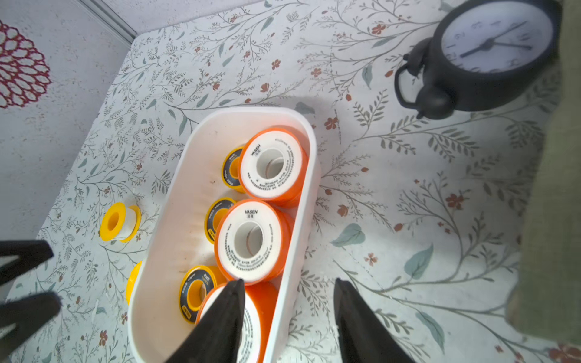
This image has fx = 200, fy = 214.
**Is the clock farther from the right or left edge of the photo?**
left

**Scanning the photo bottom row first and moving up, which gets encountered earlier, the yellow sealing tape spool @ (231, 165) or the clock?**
the yellow sealing tape spool

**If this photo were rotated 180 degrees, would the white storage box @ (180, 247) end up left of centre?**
no

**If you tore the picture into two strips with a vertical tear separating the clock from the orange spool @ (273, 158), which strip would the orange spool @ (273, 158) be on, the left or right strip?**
left

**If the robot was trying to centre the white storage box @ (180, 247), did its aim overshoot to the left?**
no

